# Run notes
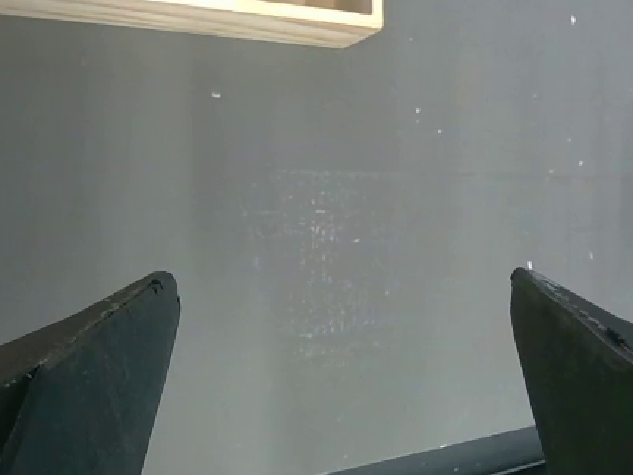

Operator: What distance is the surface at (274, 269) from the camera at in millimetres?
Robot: Looks like 334 mm.
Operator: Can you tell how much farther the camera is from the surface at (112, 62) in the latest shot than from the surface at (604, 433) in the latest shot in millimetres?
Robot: Around 197 mm deeper.
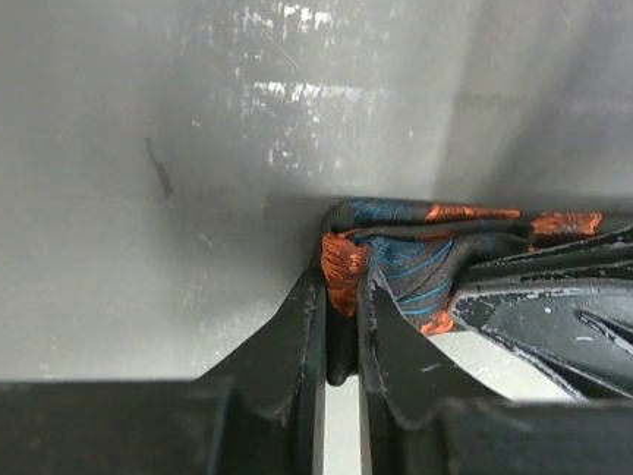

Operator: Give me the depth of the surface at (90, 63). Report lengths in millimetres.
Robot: I'd say 105 mm.
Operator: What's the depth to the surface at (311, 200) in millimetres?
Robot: The depth is 141 mm.
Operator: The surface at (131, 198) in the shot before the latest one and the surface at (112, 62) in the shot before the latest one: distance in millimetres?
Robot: ~70 mm
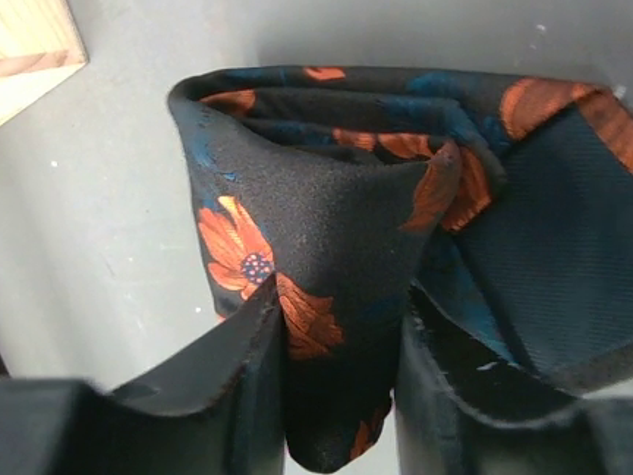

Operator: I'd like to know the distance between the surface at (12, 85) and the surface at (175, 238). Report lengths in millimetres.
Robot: roughly 93 mm
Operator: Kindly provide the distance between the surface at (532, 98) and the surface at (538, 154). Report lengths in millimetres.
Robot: Approximately 13 mm.
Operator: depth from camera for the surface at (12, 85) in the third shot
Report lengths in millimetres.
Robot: I'd say 240 mm.
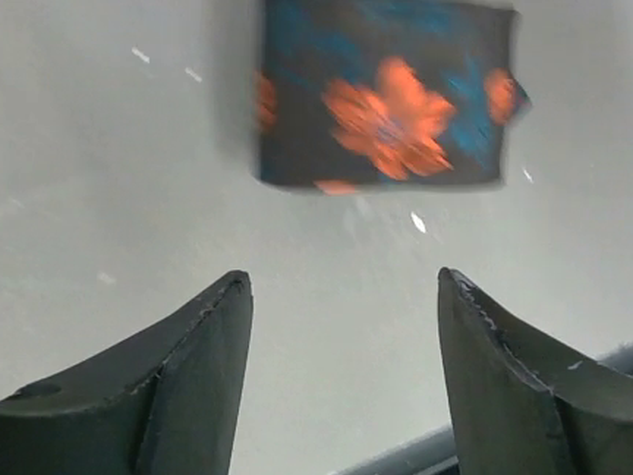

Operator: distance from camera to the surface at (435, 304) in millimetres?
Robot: Close to 290 mm.
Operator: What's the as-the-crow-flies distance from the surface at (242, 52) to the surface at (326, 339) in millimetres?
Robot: About 138 mm, straight-line.
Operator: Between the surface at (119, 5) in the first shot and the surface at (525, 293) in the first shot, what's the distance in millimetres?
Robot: About 219 mm, straight-line.
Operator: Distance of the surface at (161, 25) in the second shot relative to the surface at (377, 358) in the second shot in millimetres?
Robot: 72 mm or so.
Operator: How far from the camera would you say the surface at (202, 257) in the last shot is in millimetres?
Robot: Somewhere near 253 mm.
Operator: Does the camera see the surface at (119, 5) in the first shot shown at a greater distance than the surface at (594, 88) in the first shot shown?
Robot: no
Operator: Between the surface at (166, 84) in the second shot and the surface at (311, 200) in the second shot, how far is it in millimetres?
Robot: They're about 45 mm apart.
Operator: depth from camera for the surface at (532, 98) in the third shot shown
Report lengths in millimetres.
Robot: It's roughly 119 mm from the lens.
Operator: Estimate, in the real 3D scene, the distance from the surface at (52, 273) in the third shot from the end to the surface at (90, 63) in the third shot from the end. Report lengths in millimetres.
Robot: I get 45 mm.
